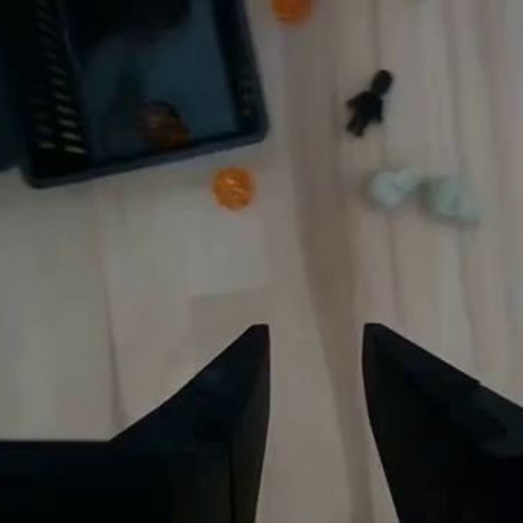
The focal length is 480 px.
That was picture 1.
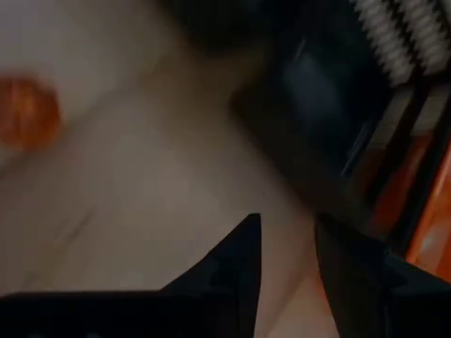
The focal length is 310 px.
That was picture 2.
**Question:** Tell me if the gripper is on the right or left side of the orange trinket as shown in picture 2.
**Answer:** right

